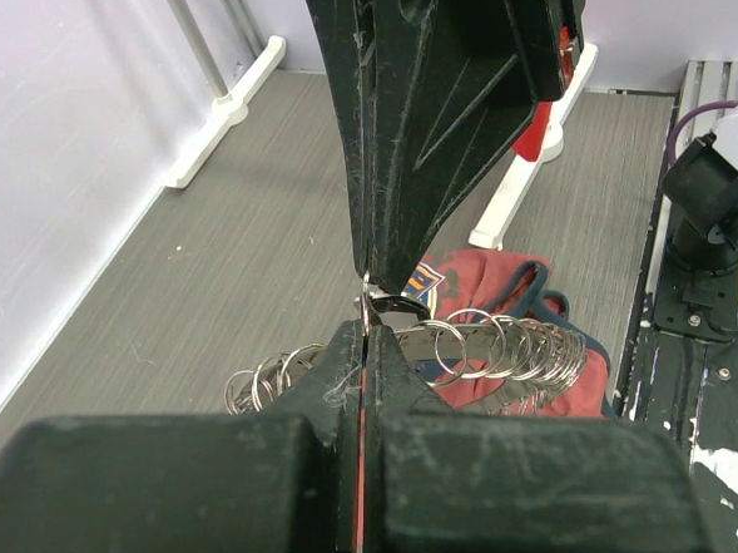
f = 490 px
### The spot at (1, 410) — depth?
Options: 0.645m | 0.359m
0.645m

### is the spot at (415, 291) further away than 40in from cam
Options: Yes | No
No

